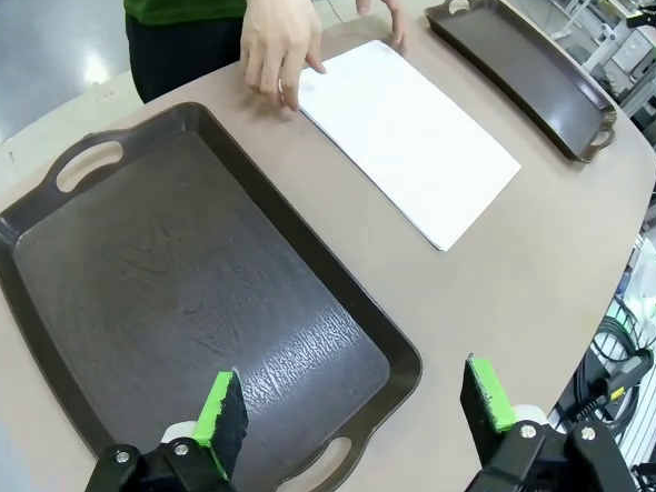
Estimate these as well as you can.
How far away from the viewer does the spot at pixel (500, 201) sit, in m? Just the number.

0.503

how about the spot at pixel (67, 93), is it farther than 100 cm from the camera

yes

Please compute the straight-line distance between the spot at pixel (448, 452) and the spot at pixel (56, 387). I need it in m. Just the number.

0.376

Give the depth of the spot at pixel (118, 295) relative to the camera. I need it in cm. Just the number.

34.0

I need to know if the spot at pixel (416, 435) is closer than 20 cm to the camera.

no

